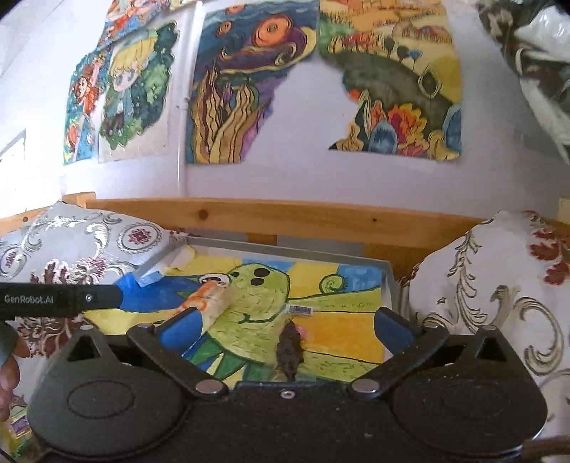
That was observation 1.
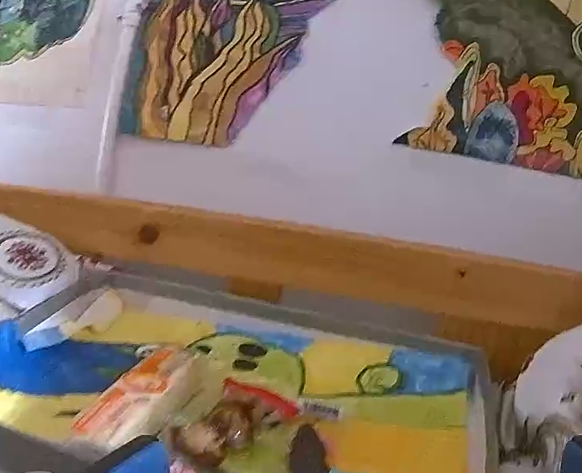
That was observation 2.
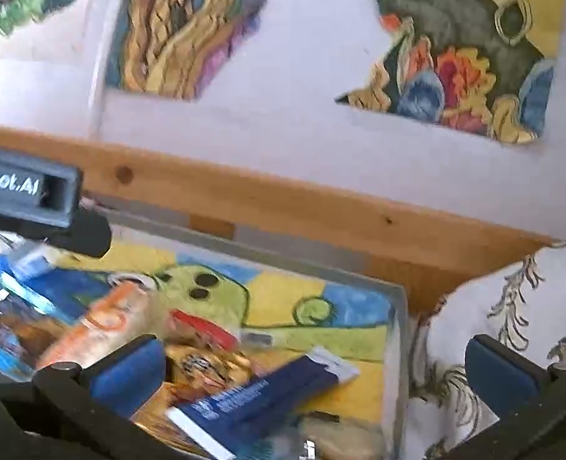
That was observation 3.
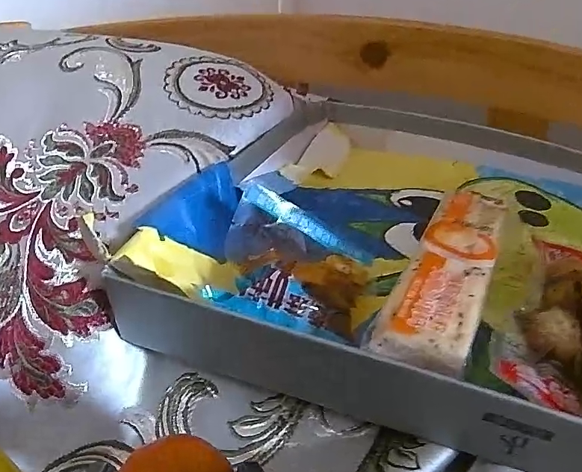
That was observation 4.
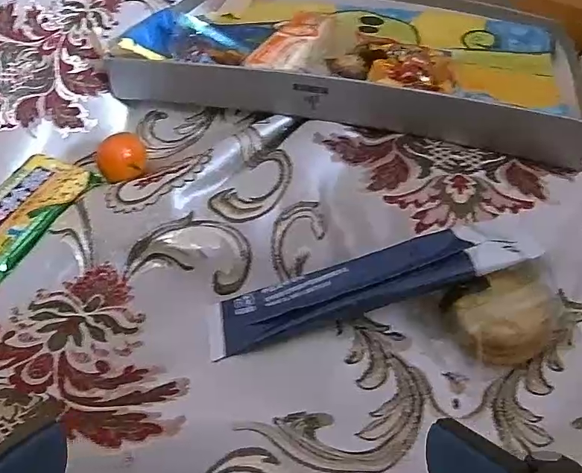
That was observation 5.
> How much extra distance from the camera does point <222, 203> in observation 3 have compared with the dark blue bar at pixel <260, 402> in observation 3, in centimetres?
19.9 cm.
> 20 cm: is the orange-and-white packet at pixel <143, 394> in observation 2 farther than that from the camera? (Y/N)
Y.
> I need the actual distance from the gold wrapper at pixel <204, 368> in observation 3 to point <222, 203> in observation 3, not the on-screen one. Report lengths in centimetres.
21.1 cm.
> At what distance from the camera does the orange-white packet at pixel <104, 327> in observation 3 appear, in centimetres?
31.9 cm.
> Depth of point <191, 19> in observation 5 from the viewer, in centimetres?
44.0 cm.
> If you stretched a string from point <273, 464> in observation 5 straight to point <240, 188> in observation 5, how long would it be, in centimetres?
17.7 cm.
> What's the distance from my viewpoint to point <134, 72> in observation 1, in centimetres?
48.1 cm.
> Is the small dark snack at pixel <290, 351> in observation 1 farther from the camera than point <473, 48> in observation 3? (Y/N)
N.
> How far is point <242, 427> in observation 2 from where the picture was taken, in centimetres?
36.4 cm.
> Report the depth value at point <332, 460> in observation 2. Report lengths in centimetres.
35.8 cm.
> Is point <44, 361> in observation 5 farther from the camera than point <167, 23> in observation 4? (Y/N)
N.
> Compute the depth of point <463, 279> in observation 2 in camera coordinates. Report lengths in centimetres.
49.8 cm.
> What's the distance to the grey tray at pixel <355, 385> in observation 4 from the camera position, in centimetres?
18.4 cm.
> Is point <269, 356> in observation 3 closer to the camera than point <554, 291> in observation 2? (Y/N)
Y.
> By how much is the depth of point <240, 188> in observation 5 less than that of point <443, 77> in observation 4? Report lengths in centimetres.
5.9 cm.
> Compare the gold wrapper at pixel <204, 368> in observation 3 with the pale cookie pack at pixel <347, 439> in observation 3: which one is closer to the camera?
The pale cookie pack.
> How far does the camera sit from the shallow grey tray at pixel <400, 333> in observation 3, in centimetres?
38.2 cm.
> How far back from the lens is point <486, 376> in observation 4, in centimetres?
17.2 cm.
